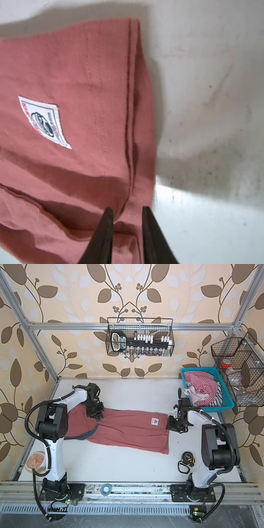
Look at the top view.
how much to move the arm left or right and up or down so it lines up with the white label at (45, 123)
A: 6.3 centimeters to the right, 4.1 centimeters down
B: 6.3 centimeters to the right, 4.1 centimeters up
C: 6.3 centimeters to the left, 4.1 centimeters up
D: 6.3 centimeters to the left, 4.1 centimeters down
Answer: C: 6.3 centimeters to the left, 4.1 centimeters up
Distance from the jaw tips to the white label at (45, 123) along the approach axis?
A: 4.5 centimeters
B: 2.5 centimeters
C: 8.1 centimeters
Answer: A: 4.5 centimeters
